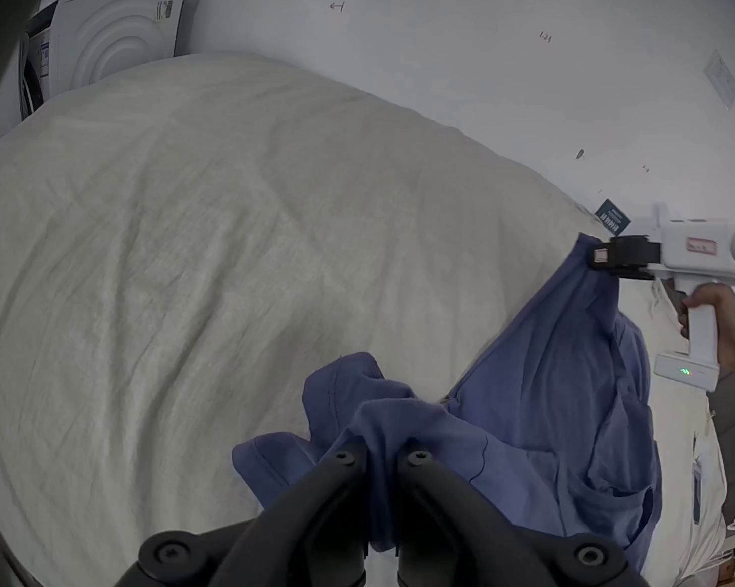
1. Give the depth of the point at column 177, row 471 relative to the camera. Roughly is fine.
Around 12 cm.
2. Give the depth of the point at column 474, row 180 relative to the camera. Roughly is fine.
Around 51 cm.
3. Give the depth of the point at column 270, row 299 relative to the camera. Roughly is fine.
Around 21 cm.
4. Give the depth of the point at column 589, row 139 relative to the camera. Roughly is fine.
Around 72 cm.
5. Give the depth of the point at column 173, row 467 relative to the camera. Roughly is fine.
Around 12 cm.
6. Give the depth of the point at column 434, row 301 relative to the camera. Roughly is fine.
Around 27 cm.
